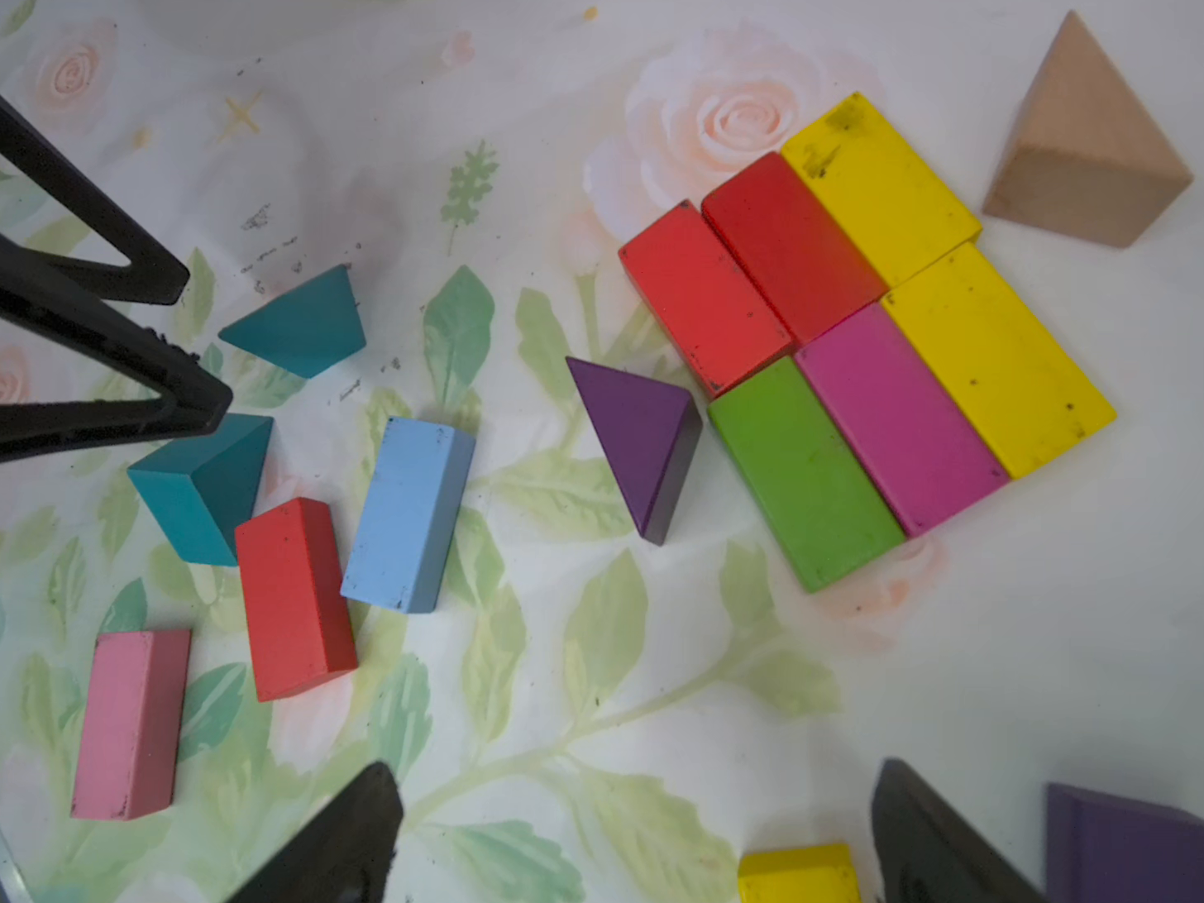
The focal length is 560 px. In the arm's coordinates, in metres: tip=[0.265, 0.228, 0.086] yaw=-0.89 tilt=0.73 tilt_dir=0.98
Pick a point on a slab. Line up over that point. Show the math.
Slab: at (867, 335)
Spot straight below the gripper: (700, 708)
Offset right in the image ≈ 0.053 m
Offset up in the image ≈ 0.100 m
Image right, in the arm's axes = (cos(yaw), sin(yaw)) = (cos(-0.89), sin(-0.89)) = (0.629, -0.777)
Image up, in the arm's axes = (-sin(yaw), cos(yaw)) = (0.777, 0.629)
Move = offset right * image right + offset up * image up = 0.053 * (0.629, -0.777) + 0.100 * (0.777, 0.629) = (0.111, 0.022) m
New position = tip + move = (0.265, 0.228) + (0.111, 0.022) = (0.376, 0.250) m
Length of the move = sqrt(0.111^2 + 0.022^2) = 0.113 m
Lined up before moving (within 0.02 m)? 0.113 >= 0.02, so no
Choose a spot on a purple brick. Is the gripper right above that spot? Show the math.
Purple brick: at (1133, 862)
Spot straight below the gripper: (700, 708)
Offset right in the image ≈ 0.100 m
Offset up in the image ≈ -0.024 m
Image right, in the arm's axes = (cos(yaw), sin(yaw)) = (cos(-0.89), sin(-0.89)) = (0.629, -0.777)
Image up, in the arm's axes = (-sin(yaw), cos(yaw)) = (0.777, 0.629)
Move = offset right * image right + offset up * image up = 0.100 * (0.629, -0.777) + (-0.024) * (0.777, 0.629) = (0.044, -0.093) m
New position = tip + move = (0.265, 0.228) + (0.044, -0.093) = (0.309, 0.135) m
Length of the move = sqrt(0.044^2 + (-0.093)^2) = 0.103 m
Lined up (within 0.02 m)? 0.103 >= 0.02, so no
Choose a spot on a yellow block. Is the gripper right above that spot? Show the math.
Yellow block: at (798, 891)
Spot straight below the gripper: (700, 708)
Offset right in the image ≈ 0.025 m
Offset up in the image ≈ -0.037 m
Image right, in the arm's axes = (cos(yaw), sin(yaw)) = (cos(-0.89), sin(-0.89)) = (0.629, -0.777)
Image up, in the arm's axes = (-sin(yaw), cos(yaw)) = (0.777, 0.629)
Move = offset right * image right + offset up * image up = 0.025 * (0.629, -0.777) + (-0.037) * (0.777, 0.629) = (-0.013, -0.043) m
New position = tip + move = (0.265, 0.228) + (-0.013, -0.043) = (0.252, 0.185) m
Length of the move = sqrt((-0.013)^2 + (-0.043)^2) = 0.045 m
Lined up (within 0.02 m)? 0.045 >= 0.02, so no
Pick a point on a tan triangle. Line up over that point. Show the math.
Tan triangle: at (1085, 146)
Spot straight below the gripper: (700, 708)
Offset right in the image ≈ 0.108 m
Offset up in the image ≈ 0.138 m
Image right, in the arm's axes = (cos(yaw), sin(yaw)) = (cos(-0.89), sin(-0.89)) = (0.629, -0.777)
Image up, in the arm's axes = (-sin(yaw), cos(yaw)) = (0.777, 0.629)
Move = offset right * image right + offset up * image up = 0.108 * (0.629, -0.777) + 0.138 * (0.777, 0.629) = (0.175, 0.003) m
New position = tip + move = (0.265, 0.228) + (0.175, 0.003) = (0.440, 0.231) m
Length of the move = sqrt(0.175^2 + 0.003^2) = 0.175 m
Lined up before moving (within 0.02 m)? 0.175 >= 0.02, so no
